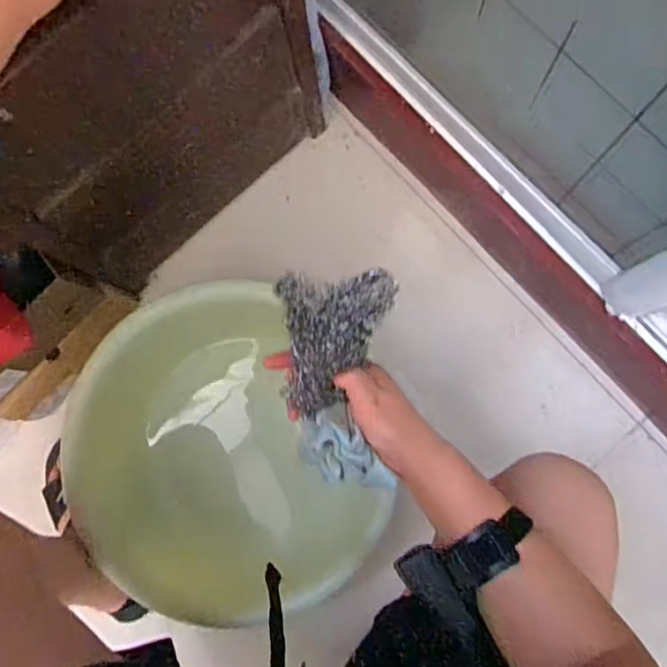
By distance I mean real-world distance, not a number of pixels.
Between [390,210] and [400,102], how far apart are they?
0.516 ft

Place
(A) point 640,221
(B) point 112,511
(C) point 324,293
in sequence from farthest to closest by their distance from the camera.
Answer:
(B) point 112,511 > (A) point 640,221 > (C) point 324,293

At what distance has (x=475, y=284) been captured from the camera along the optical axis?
32.78 inches

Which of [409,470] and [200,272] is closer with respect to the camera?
[409,470]

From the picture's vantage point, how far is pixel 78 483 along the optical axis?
2.278ft

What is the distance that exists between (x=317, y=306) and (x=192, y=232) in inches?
16.86

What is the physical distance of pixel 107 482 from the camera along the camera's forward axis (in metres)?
0.75

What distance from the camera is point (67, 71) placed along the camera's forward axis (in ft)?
1.53

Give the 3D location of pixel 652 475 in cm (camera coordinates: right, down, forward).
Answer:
(41.7, 18.5, 78.5)

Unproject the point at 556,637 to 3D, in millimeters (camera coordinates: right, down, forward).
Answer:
(160, 218, 431)

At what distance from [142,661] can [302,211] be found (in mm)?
587

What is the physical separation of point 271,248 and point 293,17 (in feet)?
1.14

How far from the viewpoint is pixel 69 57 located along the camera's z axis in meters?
0.46

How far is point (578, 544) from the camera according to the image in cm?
54.3

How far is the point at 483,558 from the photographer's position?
0.46 metres

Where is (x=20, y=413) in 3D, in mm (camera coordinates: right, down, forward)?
(-393, 100, 755)

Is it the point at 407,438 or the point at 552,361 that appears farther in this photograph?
the point at 552,361

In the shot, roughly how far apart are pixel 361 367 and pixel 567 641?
245 mm

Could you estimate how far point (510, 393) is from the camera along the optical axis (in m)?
0.83

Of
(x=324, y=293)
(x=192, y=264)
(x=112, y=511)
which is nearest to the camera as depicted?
(x=324, y=293)

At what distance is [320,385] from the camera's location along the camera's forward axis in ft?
1.51

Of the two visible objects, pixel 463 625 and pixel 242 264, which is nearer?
pixel 463 625

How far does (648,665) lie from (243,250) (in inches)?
26.61
